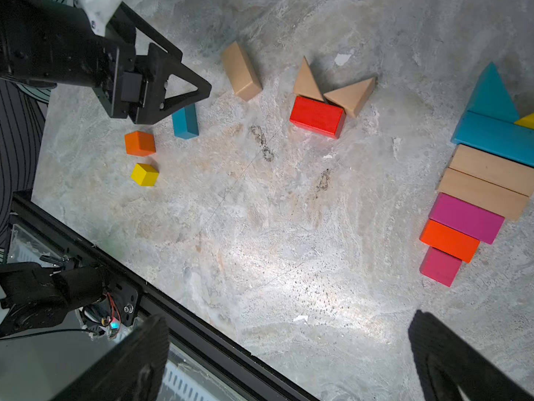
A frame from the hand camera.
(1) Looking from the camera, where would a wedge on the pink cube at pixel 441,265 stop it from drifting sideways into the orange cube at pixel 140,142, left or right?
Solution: left
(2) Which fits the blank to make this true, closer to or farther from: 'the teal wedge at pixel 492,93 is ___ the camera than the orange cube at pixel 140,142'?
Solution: closer to
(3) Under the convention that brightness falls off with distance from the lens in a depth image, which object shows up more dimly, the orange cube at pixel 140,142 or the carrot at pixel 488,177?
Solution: the orange cube
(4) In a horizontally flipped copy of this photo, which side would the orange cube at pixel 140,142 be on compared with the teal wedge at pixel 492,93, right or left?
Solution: right
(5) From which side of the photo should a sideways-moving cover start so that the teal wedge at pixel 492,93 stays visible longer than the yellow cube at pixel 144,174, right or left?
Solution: left
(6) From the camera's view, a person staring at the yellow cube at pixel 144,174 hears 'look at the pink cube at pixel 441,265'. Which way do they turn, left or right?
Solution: right
